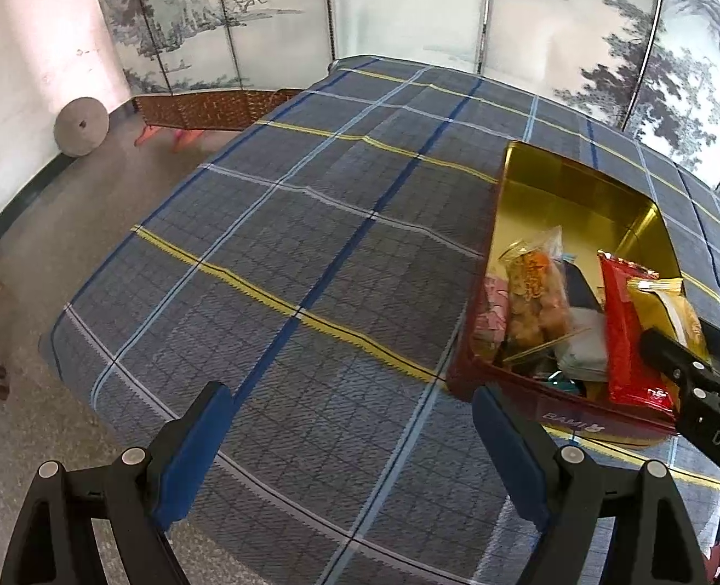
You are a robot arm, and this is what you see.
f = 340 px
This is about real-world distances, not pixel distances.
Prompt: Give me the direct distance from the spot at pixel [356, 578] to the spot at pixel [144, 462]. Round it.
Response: The straight-line distance between the spot at pixel [356, 578] and the spot at pixel [144, 462] is 5 inches.

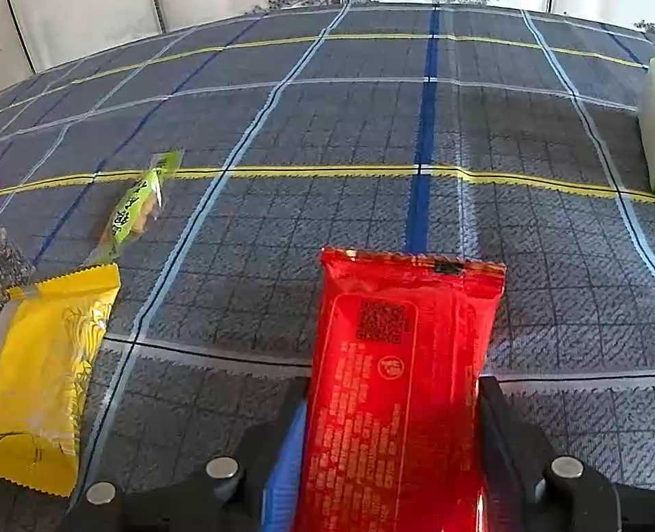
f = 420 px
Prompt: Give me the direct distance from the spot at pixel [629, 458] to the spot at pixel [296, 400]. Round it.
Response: The straight-line distance between the spot at pixel [629, 458] and the spot at pixel [296, 400] is 4 inches.

